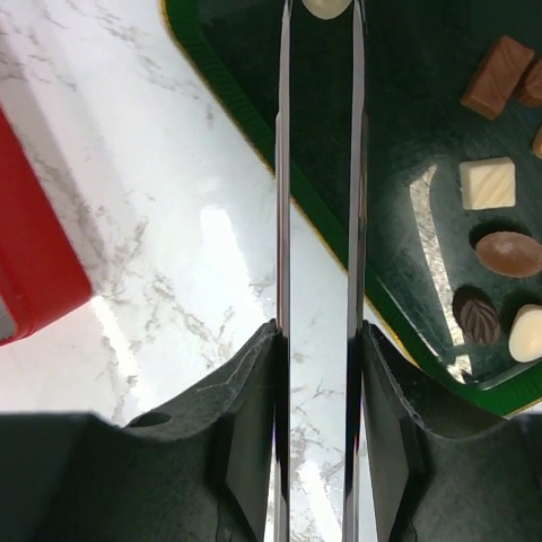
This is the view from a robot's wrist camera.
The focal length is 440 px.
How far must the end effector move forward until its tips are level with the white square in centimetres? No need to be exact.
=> Close to 11 cm.
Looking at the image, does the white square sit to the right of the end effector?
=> Yes.
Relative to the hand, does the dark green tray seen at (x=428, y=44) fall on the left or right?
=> Right, as far as I can tell.
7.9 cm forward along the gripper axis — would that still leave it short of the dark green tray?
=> Yes.
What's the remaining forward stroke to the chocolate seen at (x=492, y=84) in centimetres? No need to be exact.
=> 13 cm more.
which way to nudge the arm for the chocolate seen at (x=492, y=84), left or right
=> Pretty sure it's right.
